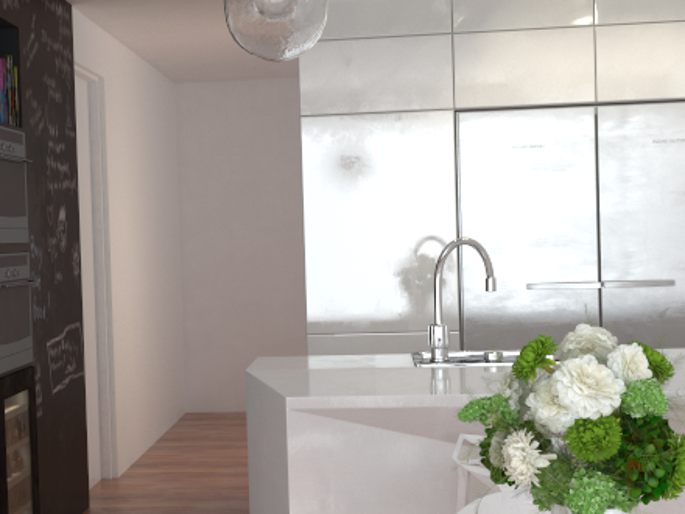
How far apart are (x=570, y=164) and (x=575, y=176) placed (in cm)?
5

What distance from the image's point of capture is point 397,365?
4452mm

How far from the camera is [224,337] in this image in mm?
10452

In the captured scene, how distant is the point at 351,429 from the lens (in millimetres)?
3939

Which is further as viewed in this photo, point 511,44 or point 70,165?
point 70,165

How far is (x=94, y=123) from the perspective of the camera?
7.58 m

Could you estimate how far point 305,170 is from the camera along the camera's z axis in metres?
5.81

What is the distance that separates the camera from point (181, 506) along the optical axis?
6.78 metres

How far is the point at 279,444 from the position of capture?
4.00m

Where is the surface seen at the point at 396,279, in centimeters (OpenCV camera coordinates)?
(22, 9, 582)

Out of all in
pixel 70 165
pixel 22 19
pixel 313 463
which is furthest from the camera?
pixel 70 165

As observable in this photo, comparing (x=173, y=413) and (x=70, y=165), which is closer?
(x=70, y=165)

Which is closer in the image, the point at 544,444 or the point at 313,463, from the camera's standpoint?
the point at 544,444

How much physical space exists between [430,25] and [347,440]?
2.39 meters

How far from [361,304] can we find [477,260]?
1.66ft

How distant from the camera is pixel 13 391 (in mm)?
5354

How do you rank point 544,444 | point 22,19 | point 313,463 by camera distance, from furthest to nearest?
point 22,19 → point 313,463 → point 544,444

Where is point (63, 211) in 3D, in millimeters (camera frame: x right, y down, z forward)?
(-1316, -218, 6425)

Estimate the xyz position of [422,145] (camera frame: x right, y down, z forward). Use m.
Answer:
(0.32, -0.46, 5.80)

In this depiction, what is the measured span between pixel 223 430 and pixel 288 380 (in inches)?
212

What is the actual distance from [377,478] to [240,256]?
6.58 m

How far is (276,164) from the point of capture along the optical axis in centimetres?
1042

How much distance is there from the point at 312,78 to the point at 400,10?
46 centimetres
